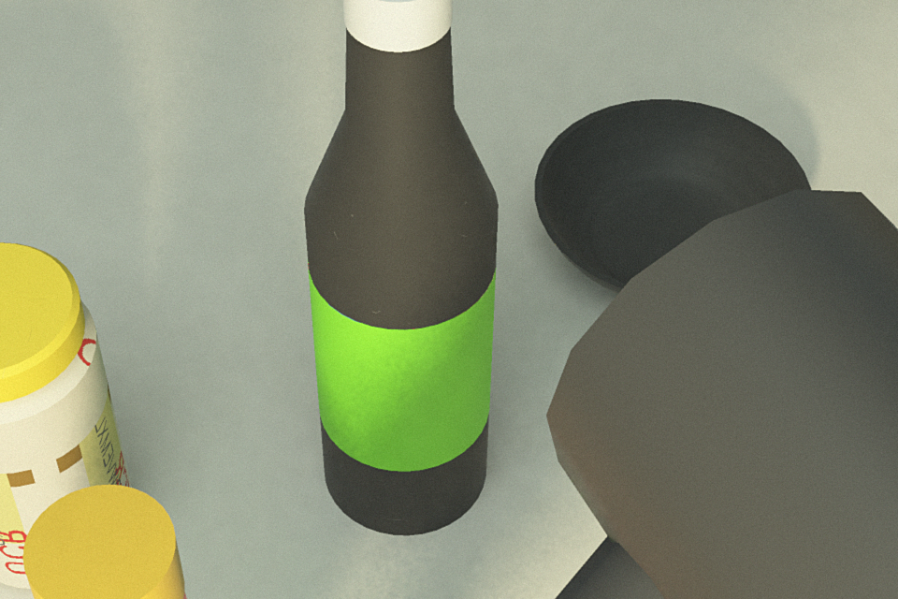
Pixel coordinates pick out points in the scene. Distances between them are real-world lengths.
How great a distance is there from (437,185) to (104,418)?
0.144 m

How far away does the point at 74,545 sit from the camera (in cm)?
34.2

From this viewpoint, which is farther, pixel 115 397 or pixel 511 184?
pixel 511 184

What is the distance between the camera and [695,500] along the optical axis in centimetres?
26.1

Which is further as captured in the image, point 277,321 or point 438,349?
point 277,321

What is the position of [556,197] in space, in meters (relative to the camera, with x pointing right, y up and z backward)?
(0.043, 0.042, -0.701)

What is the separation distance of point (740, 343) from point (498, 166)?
0.482 metres

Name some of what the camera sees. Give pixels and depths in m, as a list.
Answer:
- bowl (653, 182): 0.727 m

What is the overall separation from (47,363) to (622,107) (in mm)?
296

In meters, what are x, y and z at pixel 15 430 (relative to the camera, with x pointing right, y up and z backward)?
(-0.132, -0.040, -0.528)

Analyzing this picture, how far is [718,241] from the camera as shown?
0.894ft

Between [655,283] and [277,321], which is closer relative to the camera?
[655,283]

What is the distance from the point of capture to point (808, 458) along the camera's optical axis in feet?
0.822

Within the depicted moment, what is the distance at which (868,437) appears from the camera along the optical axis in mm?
249

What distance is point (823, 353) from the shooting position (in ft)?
0.844

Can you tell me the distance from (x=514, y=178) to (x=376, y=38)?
27.7 cm

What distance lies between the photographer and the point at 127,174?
734 millimetres

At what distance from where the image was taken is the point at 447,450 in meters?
0.585
